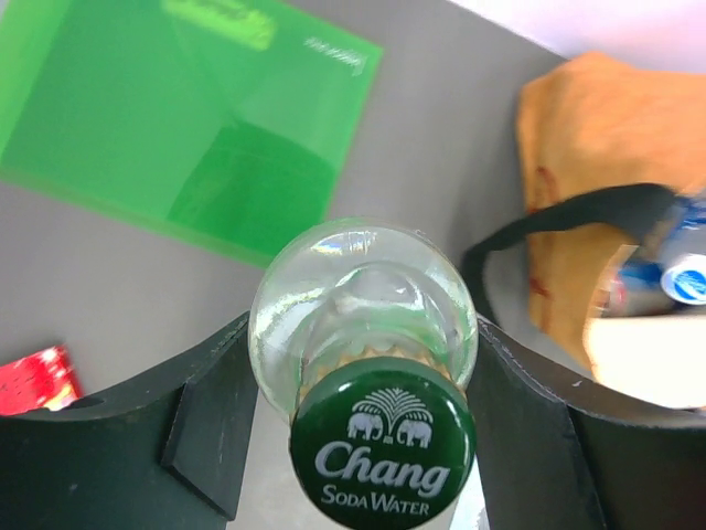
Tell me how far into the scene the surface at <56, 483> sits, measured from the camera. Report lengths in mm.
54 mm

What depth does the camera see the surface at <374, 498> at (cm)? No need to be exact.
7 cm

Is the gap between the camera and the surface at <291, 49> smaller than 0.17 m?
No

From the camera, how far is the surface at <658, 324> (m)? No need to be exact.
0.34 m

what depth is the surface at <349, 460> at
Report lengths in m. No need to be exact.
0.07 m

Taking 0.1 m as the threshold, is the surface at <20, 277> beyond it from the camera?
Yes

